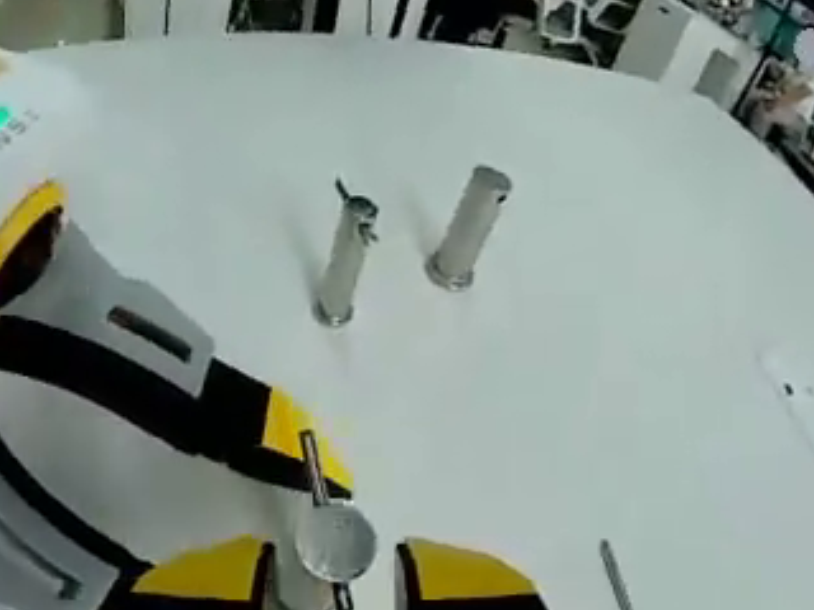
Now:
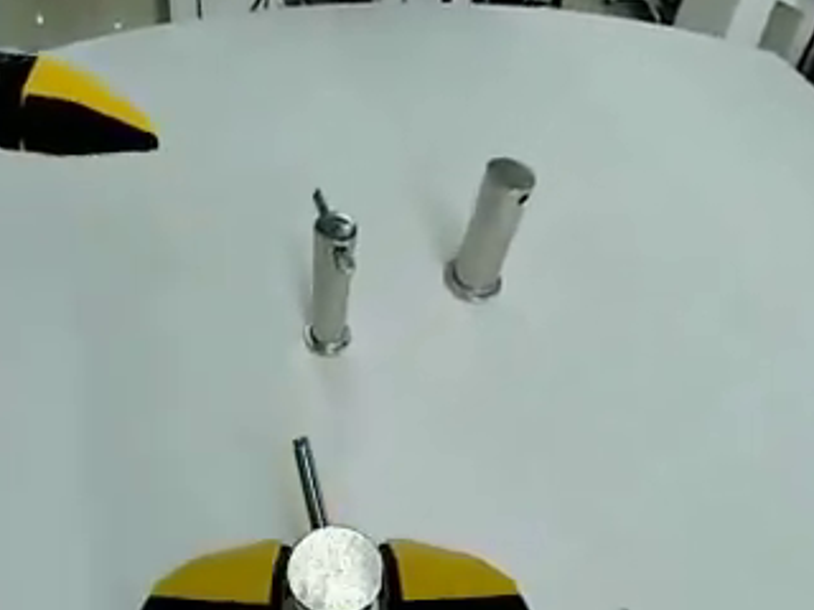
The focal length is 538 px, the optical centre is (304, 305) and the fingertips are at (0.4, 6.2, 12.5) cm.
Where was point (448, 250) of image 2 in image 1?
[430, 243]
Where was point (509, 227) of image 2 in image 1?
[487, 225]
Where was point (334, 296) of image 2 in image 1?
[348, 271]
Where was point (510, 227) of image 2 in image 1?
[487, 225]
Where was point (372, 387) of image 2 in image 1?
[372, 355]
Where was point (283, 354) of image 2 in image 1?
[293, 323]
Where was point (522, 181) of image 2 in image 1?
[502, 185]
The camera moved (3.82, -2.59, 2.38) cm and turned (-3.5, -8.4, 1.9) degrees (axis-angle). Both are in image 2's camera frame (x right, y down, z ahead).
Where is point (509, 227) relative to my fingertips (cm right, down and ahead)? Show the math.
Same point in image 1: (487, 225)
Lens distortion: small
Without the rotation = (487, 225) rotated by (3.5, 8.4, -1.9) degrees = (580, 177)
Parallax in x = 580 − 509 = 71 px
Pixels from centre = 580 − 304 = 276 px
Depth = (focal length × move right − pixels from centre × move ahead) ÷ parallax = (538 × 3.82 − 276 × 2.38) ÷ 71 = (2055.16 − 656.88) ÷ 71 = 1398.28 ÷ 71 = 19.7 cm
Right of the camera ≈ 7.9 cm
Down from the camera ≈ -3.0 cm
From the fingertips = (right, down, depth) − fingertips = (7.9, -3.0, 19.7) − (0.4, 6.2, 12.5) = (7.5, -9.2, 7.2) cm
Would the fingertips close on that exact spot? no
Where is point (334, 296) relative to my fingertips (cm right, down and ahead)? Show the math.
Same point in image 1: (348, 271)
Lens distortion: small
Without the rotation = (348, 271) rotated by (3.5, 8.4, -1.9) degrees = (428, 234)
Parallax in x = 428 − 334 = 94 px
Pixels from centre = 428 − 304 = 124 px
Depth = (focal length × move right − pixels from centre × move ahead) ÷ parallax = (538 × 3.82 − 124 × 2.38) ÷ 94 = (2055.16 − 295.12) ÷ 94 = 1760.04 ÷ 94 = 18.7 cm
Right of the camera = (x − centre x) × depth ÷ focal length = (334 − 304) × 18.7 ÷ 538 = 1.0 cm
Down from the camera = (y − centre y) × depth ÷ focal length = (296 − 305) × 18.7 ÷ 538 = -0.3 cm
From the fingertips = (right, down, depth) − fingertips = (1.0, -0.3, 18.7) − (0.4, 6.2, 12.5) = (0.6, -6.5, 6.2) cm
Would the fingertips close on that exact spot? no
